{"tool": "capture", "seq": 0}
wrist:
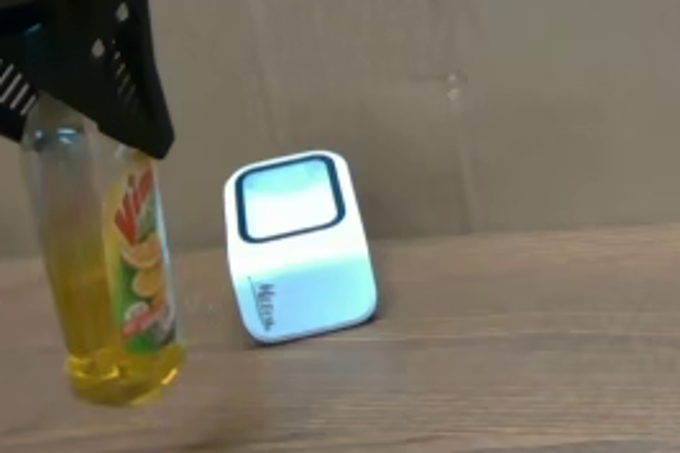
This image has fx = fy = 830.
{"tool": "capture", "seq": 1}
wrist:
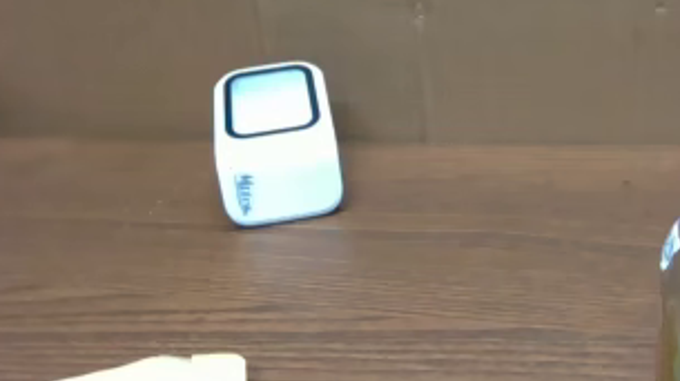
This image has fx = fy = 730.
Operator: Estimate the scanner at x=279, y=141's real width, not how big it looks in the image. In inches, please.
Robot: 3.5
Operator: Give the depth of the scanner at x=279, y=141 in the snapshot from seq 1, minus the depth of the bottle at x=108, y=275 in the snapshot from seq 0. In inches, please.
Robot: 7.4
